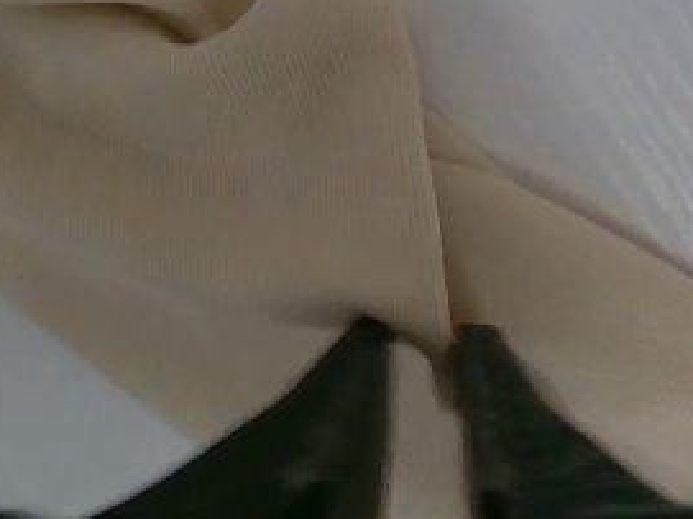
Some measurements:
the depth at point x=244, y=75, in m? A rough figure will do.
0.16 m
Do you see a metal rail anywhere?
no
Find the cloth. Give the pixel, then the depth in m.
x=147, y=154, 0.17 m
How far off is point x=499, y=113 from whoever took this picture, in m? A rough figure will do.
0.16 m
